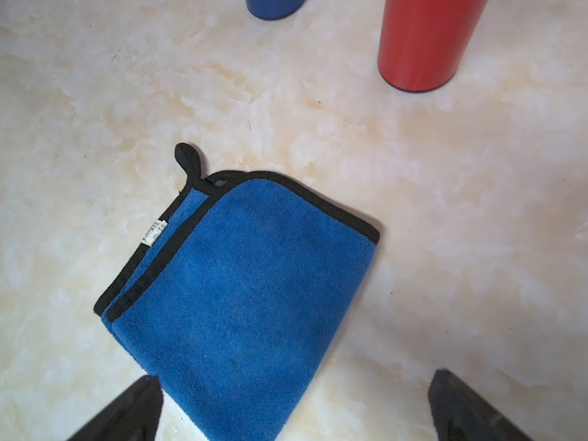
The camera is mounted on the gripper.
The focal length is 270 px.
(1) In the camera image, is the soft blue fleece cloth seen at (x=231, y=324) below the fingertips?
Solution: No
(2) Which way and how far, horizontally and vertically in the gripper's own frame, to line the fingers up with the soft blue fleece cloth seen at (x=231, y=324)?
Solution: 46 mm to the left / 54 mm down
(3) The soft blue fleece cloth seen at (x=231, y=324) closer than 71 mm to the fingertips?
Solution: No
